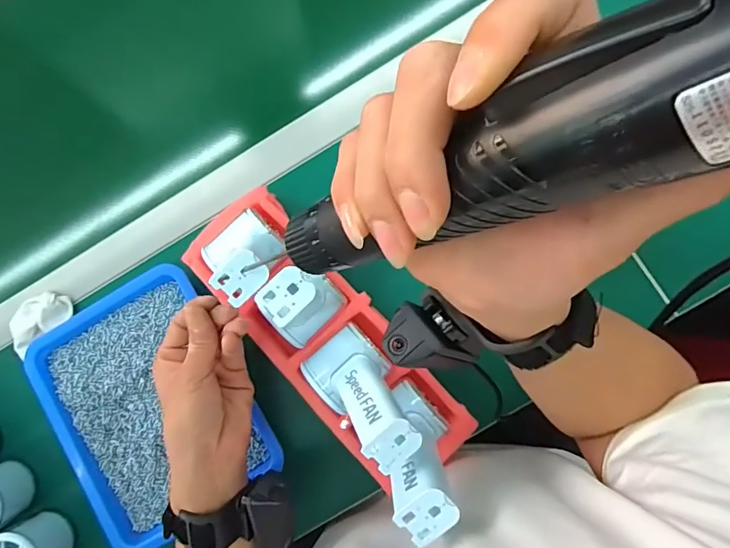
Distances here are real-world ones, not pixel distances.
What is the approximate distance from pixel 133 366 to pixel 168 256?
10.7 cm

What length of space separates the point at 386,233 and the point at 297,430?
12.98 inches

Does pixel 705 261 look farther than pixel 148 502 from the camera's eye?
Yes

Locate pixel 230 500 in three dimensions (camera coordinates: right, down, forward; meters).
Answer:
(-0.102, 0.170, 0.352)

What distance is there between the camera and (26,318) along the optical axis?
0.431 metres

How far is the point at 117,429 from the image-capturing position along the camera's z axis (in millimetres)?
422

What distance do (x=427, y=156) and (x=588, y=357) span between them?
10.05 inches

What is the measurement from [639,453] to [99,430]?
1.382 ft

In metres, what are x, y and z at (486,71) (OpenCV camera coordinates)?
(0.031, -0.052, 0.128)

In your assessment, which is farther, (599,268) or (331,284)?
(331,284)

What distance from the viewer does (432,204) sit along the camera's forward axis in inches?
5.98

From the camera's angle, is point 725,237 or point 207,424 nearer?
point 207,424

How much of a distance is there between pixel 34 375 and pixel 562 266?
1.488ft

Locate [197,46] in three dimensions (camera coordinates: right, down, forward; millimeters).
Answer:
(-429, -581, 1188)

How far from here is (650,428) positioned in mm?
293

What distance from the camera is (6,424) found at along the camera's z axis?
44.3 centimetres

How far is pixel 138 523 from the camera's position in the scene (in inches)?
16.38

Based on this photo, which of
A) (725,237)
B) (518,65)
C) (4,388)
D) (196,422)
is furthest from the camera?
(725,237)

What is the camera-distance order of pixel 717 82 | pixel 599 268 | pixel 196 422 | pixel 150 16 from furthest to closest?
pixel 150 16, pixel 196 422, pixel 599 268, pixel 717 82

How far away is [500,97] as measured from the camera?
134 mm

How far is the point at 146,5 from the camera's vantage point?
1.005 m

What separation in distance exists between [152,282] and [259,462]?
0.192m

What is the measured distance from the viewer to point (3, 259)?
1.285 meters
